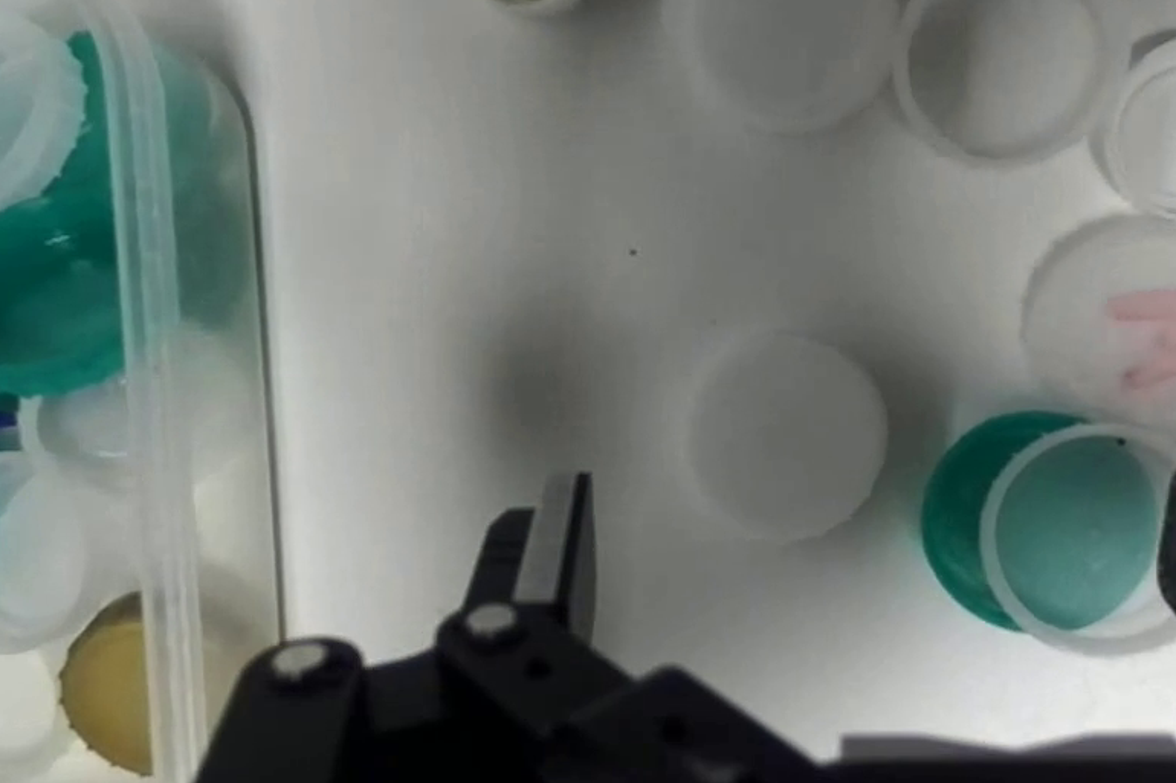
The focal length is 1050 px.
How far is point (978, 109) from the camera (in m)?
0.20
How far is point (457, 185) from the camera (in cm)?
21.2
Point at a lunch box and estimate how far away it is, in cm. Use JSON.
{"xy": [150, 344], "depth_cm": 17.6}
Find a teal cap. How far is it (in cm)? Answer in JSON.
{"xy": [961, 519], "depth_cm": 19.1}
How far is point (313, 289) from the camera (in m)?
0.22
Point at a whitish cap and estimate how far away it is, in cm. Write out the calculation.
Location: (787, 437)
Edge pixels: (763, 541), (805, 334)
Size in pixels = sqrt((805 - 763)**2 + (541 - 334)**2) = 211 px
Actual size ~ 4.0 cm
Depth = focal length * actual size / size in pixels = 1050 * 4.0 / 211 = 19.9 cm
